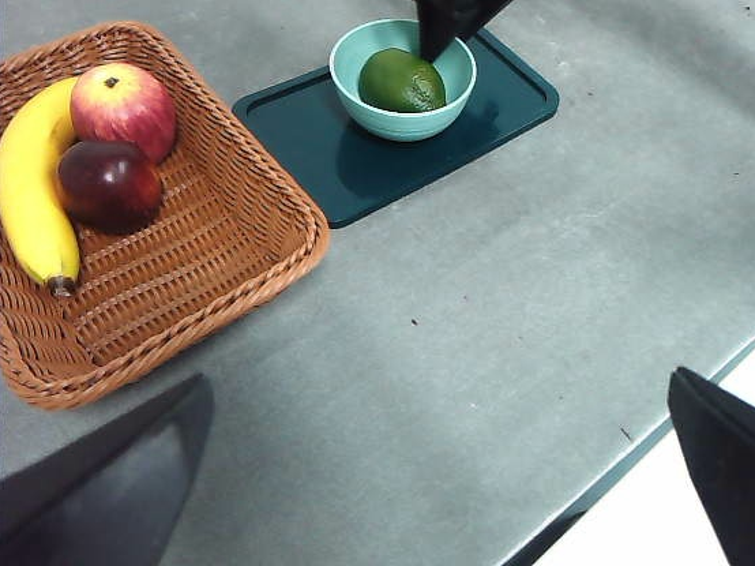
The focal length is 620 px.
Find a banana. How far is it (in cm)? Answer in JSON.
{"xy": [32, 197], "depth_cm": 41.1}
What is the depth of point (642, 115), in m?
0.585
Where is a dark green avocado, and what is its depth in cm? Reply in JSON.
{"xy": [401, 81], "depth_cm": 50.2}
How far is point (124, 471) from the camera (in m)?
0.093
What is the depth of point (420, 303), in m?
0.447
